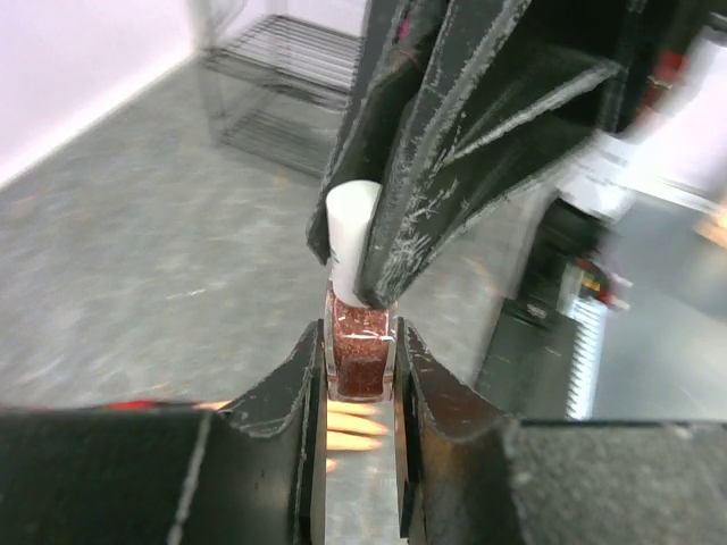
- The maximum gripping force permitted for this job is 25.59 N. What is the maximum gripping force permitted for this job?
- The maximum permitted gripping force is 25.59 N.
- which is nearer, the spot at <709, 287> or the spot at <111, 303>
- the spot at <111, 303>
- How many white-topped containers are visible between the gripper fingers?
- One
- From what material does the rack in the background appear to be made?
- Metal wire
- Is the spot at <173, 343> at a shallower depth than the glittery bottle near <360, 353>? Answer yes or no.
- no
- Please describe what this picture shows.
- A small white-topped container with reddish-brown contents is held between dark gripper fingers, with another dark gripper above it and a blurred grey floor and a wire rack in the background.
